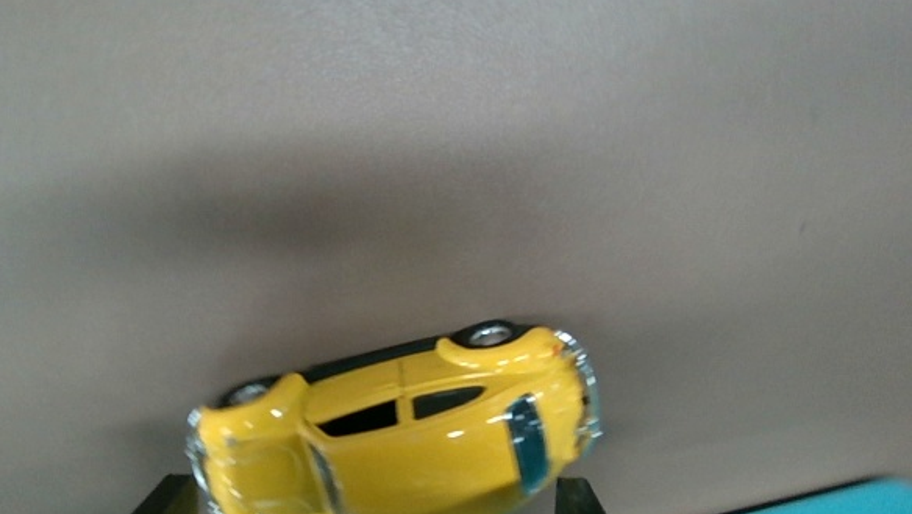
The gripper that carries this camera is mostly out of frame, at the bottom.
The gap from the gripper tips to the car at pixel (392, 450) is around 1in.
